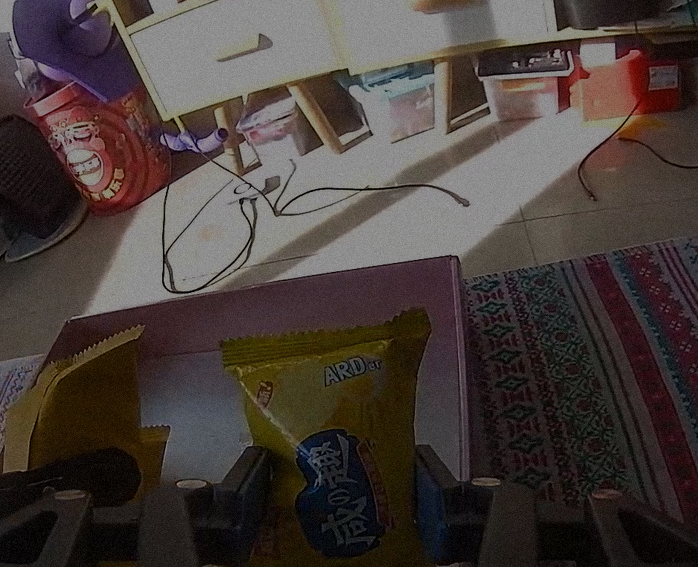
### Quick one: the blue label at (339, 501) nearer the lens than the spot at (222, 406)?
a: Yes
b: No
a

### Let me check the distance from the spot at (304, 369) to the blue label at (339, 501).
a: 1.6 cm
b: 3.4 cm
b

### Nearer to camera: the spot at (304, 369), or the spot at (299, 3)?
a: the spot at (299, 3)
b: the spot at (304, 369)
b

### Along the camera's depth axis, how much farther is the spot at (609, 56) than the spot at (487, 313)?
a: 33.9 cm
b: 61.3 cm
b

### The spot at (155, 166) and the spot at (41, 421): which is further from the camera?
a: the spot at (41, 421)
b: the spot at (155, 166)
b

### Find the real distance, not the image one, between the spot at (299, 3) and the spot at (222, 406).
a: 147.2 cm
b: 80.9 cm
b

